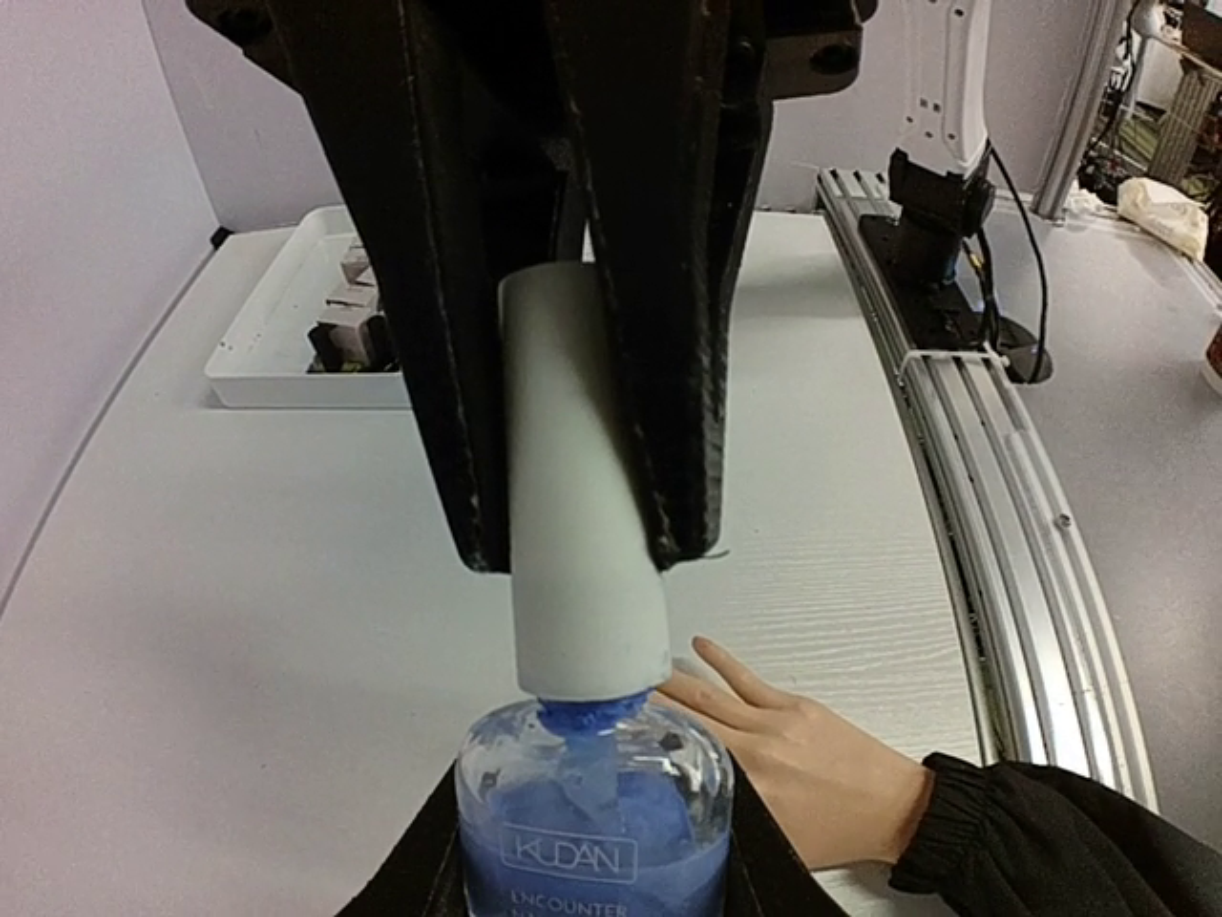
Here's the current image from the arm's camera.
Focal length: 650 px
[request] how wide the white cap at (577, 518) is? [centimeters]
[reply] Approx. 1.3 centimeters.
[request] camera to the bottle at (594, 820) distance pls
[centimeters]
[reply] Approx. 5.8 centimeters.
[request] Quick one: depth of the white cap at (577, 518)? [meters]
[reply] Approx. 0.062 meters.
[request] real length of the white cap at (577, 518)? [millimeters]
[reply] Approx. 45 millimeters.
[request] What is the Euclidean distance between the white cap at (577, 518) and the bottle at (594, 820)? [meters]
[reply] Approx. 0.031 meters.
